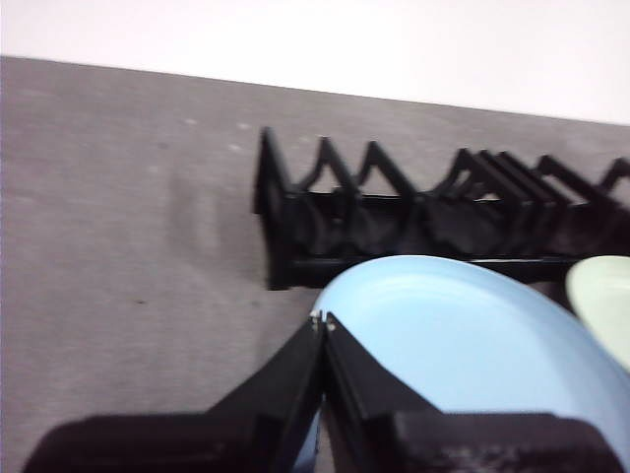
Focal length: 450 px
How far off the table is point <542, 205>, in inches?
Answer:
approx. 2.8 in
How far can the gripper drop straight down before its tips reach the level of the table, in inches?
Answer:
approx. 4.7 in
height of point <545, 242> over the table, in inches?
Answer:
approx. 1.6 in
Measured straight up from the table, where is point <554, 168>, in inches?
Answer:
approx. 2.6 in
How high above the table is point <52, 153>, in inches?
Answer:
approx. 0.0 in
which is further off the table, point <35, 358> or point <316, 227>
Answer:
point <316, 227>
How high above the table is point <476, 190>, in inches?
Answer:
approx. 1.3 in
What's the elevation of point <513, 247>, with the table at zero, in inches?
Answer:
approx. 1.2 in
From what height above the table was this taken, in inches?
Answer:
approx. 8.4 in
